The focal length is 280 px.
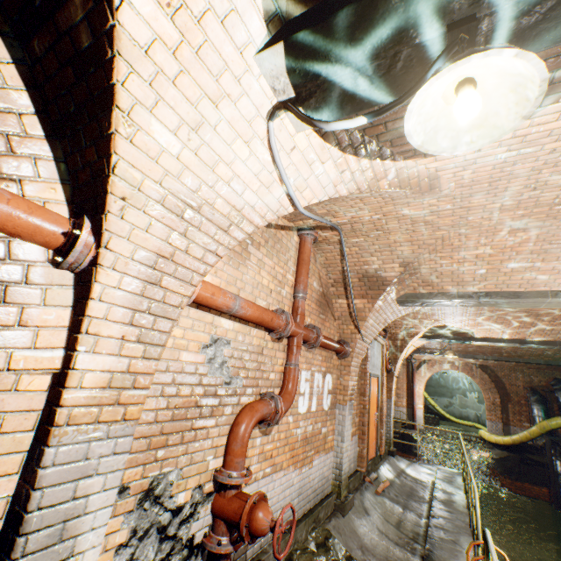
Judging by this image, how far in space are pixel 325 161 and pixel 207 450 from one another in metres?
2.74

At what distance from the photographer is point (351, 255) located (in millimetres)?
4758

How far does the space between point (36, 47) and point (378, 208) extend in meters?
3.24

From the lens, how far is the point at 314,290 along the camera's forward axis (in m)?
4.82

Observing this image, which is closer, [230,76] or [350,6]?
[350,6]

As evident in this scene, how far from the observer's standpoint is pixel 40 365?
143 centimetres

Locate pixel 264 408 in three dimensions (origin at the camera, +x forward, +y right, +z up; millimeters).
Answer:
(3045, -176, -1394)

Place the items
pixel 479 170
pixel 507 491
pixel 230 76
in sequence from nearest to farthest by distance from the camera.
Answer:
pixel 230 76 < pixel 479 170 < pixel 507 491

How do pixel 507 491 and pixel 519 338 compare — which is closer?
pixel 519 338

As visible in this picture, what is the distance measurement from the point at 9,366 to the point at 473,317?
935 centimetres

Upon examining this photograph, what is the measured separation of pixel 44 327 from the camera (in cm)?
145

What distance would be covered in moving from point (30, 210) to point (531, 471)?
18.9 meters

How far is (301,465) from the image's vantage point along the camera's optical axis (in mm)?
4172

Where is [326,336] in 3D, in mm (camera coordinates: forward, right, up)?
(5238, 859, -1039)

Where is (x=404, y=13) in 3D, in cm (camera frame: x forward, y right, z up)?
(127, 56, 121)

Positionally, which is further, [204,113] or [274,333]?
[274,333]

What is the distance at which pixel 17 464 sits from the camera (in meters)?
1.36

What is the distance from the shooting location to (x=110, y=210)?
59.3 inches

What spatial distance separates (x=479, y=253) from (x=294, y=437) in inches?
150

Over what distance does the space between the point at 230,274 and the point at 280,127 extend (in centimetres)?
152

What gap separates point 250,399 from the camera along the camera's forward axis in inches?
124

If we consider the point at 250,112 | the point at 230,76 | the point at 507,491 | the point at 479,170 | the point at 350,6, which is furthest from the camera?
the point at 507,491

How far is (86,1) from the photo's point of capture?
1217 mm
